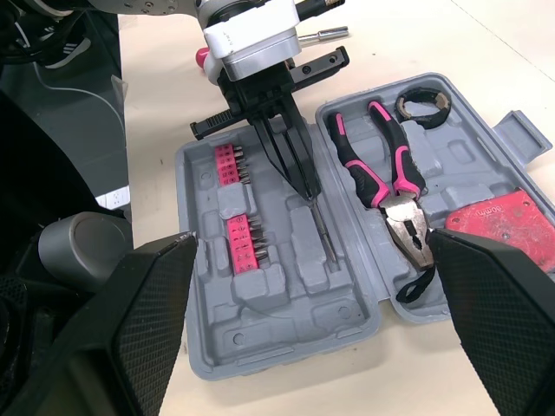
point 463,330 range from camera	8 cm
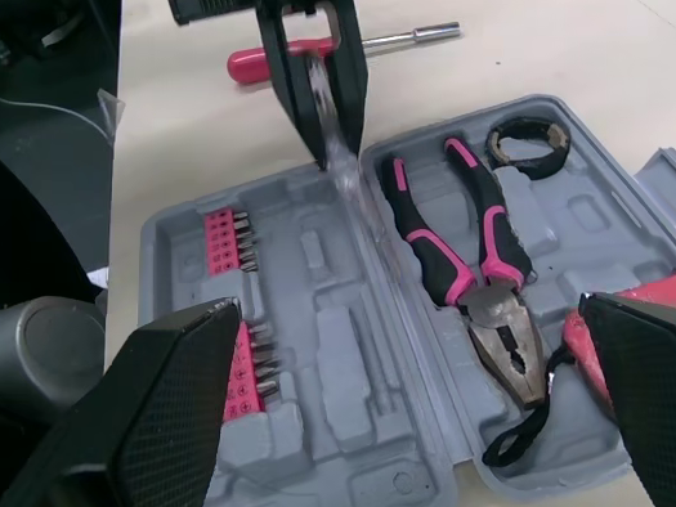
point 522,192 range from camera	25 cm
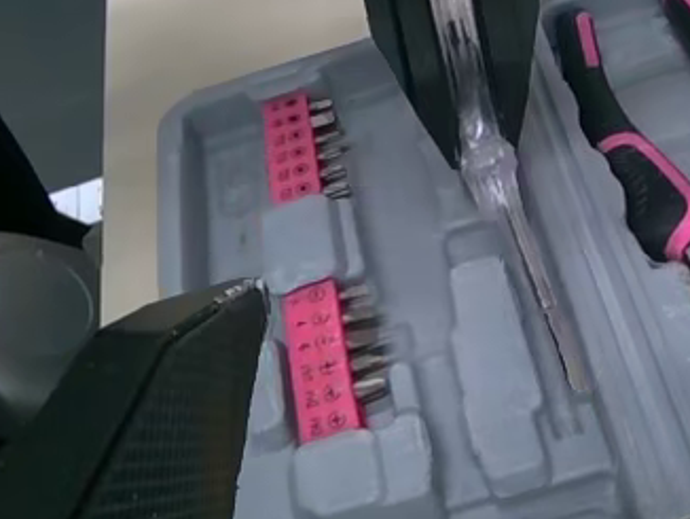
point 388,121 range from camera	28 cm
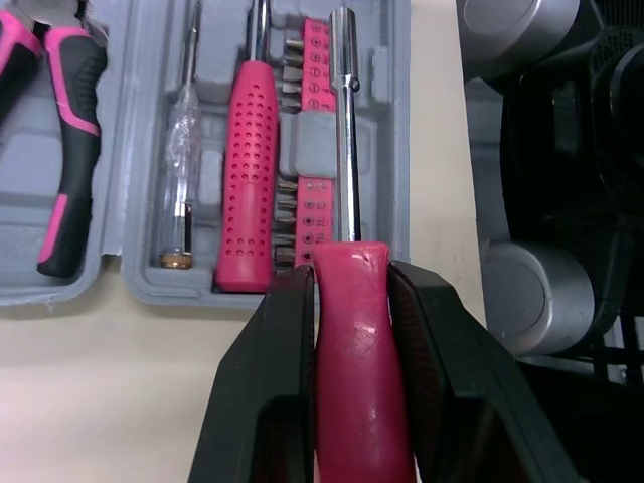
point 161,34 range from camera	17 cm
